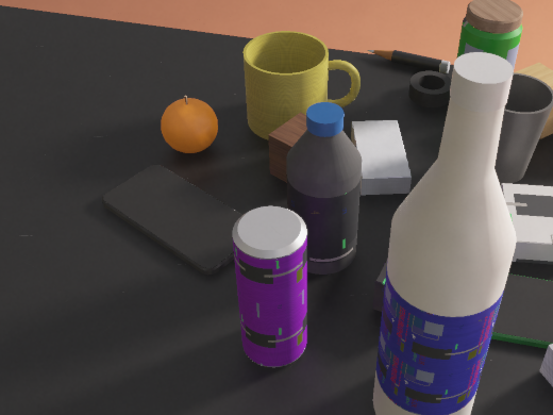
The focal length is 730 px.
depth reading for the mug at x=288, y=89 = 77 centimetres.
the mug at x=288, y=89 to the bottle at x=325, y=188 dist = 20 centimetres.
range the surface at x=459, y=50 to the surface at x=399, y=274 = 46 centimetres.
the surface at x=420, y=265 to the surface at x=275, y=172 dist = 36 centimetres.
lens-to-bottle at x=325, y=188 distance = 60 centimetres.
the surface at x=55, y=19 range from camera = 103 centimetres.
